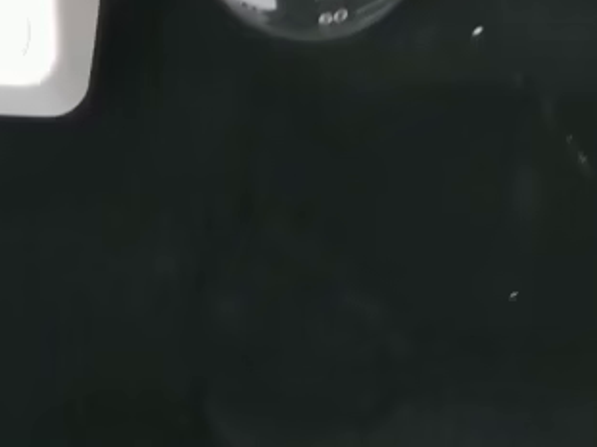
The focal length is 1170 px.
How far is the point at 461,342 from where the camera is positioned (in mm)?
221

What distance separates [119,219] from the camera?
0.231 m

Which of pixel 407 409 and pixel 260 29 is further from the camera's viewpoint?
pixel 260 29

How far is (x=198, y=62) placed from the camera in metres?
0.238

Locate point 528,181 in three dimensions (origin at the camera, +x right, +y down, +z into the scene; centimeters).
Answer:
(4.5, -0.8, 22.8)

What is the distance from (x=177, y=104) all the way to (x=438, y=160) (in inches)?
2.11

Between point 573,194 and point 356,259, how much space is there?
0.044 meters

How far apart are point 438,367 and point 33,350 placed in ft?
0.250

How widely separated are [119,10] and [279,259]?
63 millimetres

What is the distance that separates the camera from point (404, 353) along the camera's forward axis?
22.1 cm

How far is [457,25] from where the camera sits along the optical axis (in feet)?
0.777

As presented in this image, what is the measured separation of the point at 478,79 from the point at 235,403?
8.0cm

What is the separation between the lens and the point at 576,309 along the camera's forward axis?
22.1 centimetres

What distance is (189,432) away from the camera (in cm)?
22.0

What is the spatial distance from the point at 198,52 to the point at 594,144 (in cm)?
8.2

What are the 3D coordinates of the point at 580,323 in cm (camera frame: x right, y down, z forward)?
(5.3, 1.9, 22.0)

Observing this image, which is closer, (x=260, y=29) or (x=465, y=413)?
(x=465, y=413)

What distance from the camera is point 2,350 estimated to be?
0.226m

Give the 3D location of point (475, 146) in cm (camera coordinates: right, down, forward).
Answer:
(3.5, -1.5, 23.0)

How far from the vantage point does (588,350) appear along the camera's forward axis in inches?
8.61
